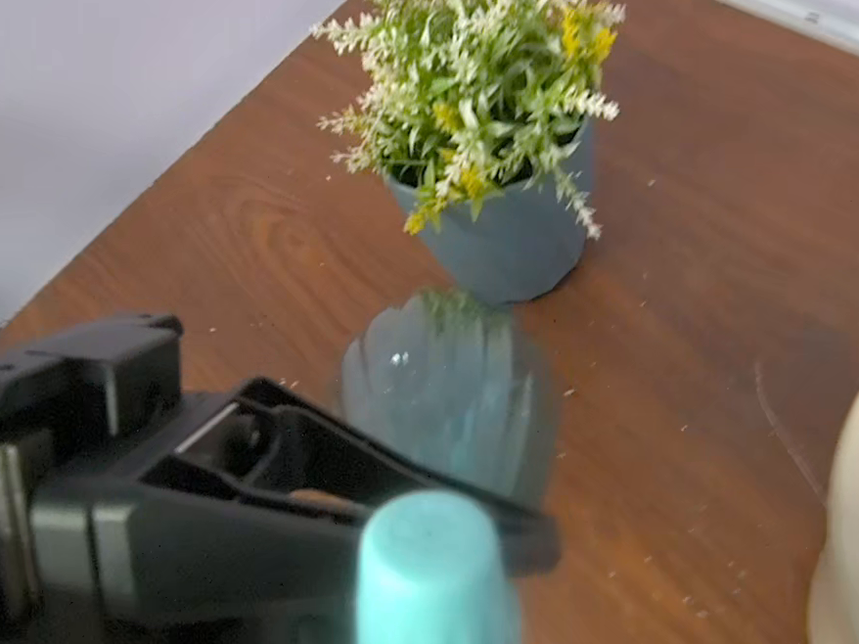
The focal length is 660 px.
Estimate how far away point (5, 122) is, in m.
0.57
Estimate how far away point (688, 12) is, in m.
0.56
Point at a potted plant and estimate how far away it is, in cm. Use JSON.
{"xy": [480, 47], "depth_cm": 32.6}
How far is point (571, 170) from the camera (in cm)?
38.2
